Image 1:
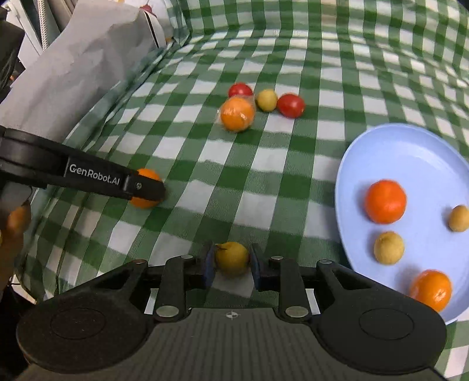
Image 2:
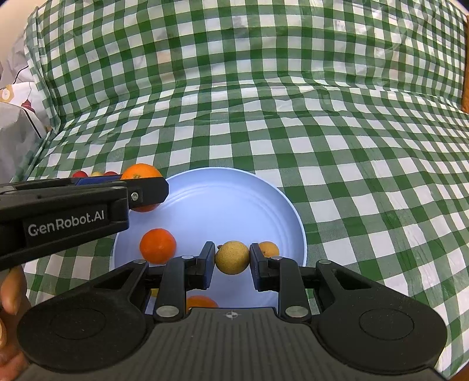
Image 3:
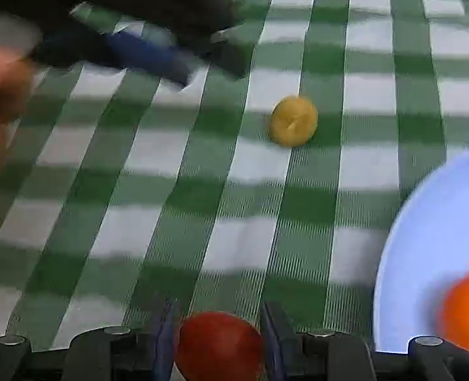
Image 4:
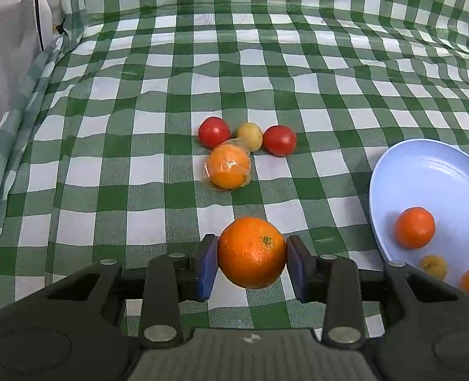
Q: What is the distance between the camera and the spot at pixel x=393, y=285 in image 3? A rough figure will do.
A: roughly 192 millimeters
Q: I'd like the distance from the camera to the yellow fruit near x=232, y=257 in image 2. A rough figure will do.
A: roughly 124 millimeters
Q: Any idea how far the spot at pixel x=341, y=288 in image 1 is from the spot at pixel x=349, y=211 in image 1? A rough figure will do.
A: roughly 120 millimeters
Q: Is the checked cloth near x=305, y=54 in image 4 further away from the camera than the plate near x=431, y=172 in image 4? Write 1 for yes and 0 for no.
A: 1
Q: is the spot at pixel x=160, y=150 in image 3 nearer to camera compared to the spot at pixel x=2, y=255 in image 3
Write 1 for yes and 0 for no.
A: 0
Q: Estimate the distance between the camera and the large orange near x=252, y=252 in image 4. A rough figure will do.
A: roughly 135 millimeters
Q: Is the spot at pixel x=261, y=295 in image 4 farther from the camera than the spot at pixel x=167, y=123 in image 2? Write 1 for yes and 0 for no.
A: 0
